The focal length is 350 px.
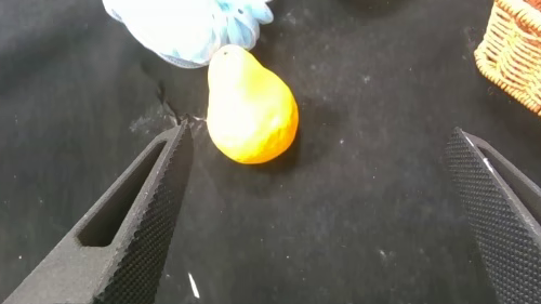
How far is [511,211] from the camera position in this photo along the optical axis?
8.3 centimetres

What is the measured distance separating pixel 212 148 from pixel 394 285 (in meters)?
0.18

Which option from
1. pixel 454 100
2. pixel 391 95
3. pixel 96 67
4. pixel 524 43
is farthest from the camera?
pixel 96 67

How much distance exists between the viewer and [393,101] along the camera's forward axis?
271 millimetres

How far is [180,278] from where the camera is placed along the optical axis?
26.1 centimetres

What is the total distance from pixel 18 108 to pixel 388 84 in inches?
16.48

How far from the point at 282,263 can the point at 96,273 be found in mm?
181

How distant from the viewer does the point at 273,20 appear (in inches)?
14.14

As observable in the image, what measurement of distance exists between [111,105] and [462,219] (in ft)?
1.11

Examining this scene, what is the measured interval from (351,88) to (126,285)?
0.25 m

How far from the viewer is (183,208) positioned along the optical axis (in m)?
0.29

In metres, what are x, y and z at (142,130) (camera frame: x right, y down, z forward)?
(-0.121, -0.021, 0.343)

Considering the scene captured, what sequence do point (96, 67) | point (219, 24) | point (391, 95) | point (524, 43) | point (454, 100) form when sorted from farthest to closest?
point (96, 67)
point (219, 24)
point (391, 95)
point (454, 100)
point (524, 43)

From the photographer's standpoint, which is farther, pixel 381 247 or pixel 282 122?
pixel 282 122

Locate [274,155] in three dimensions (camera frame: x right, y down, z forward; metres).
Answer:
(0.003, 0.002, 0.262)

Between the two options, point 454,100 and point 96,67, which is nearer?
point 454,100

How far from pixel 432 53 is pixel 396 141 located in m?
0.09

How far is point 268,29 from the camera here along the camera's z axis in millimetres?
355

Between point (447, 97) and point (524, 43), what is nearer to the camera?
point (524, 43)

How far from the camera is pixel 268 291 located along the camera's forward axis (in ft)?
0.77

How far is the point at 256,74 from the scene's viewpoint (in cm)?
24.1

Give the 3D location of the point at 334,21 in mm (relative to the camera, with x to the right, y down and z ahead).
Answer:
(62, -124, 331)

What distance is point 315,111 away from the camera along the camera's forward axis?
29.0 cm
